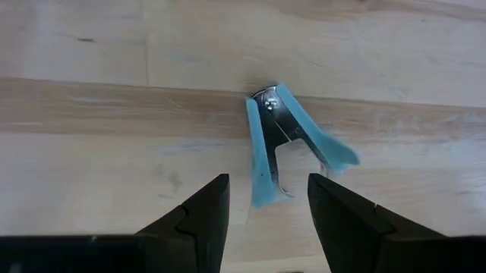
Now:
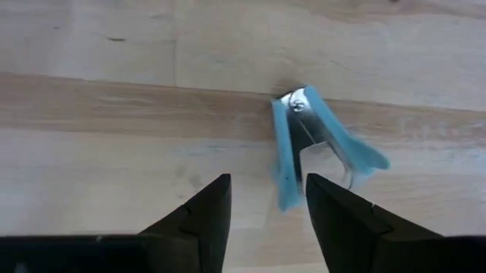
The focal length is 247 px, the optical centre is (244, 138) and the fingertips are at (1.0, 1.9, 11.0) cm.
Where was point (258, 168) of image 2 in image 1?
[236, 165]
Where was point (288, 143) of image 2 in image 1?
[262, 141]
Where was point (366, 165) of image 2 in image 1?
[339, 161]
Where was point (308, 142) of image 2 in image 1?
[283, 140]
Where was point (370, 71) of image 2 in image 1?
[342, 68]
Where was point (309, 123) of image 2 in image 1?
[282, 120]
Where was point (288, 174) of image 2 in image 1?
[263, 171]
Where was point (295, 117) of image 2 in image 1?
[268, 114]
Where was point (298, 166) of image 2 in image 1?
[273, 163]
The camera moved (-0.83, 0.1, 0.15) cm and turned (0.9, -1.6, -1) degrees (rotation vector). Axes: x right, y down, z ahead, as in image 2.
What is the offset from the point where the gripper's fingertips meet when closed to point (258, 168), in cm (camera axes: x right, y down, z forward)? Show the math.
Match in image 1: (236, 165)
Lens distortion: small
Corrected for the turn = (236, 165) rotated by (-0.9, 1.6, 1) degrees = (242, 169)
Disparity in x = 242 - 258 = -16 px
Pixels from centre = 242 - 244 = -2 px
Depth = (focal length × move right - pixels from centre × move ahead) / disparity = (247 × (-0.83) - (-2) × 0.15) / (-16) = (-205.01 - (-0.3)) / (-16) = -204.71 / (-16) = 12.8 cm
Right of the camera = (x - centre x) × depth / focal length = (258 - 244) × 12.8 / 247 = 0.7 cm
Down from the camera = (y - centre y) × depth / focal length = (168 - 138) × 12.8 / 247 = 1.6 cm
Offset = (right, down, depth) - fingertips = (0.7, 1.6, 12.8) - (1.0, 1.9, 11.0) = (-0.3, -0.3, 1.8) cm
Between the fingers? no
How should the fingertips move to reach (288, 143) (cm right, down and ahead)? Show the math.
Match in image 1: (262, 141)
Lens distortion: small
Corrected for the turn = (262, 141) rotated by (-0.9, 1.6, 1) degrees = (269, 145)
Disparity in x = 269 - 288 = -19 px
Pixels from centre = 269 - 244 = 25 px
Depth = (focal length × move right - pixels from centre × move ahead) / disparity = (247 × (-0.83) - 25 × 0.15) / (-19) = (-205.01 - 3.75) / (-19) = -208.76 / (-19) = 11.0 cm
Right of the camera = (x - centre x) × depth / focal length = (288 - 244) × 11.0 / 247 = 2.0 cm
Down from the camera = (y - centre y) × depth / focal length = (143 - 138) × 11.0 / 247 = 0.2 cm
Offset = (right, down, depth) - fingertips = (2.0, 0.2, 11.0) - (1.0, 1.9, 11.0) = (1.0, -1.7, 0.0) cm
Between the fingers? maybe
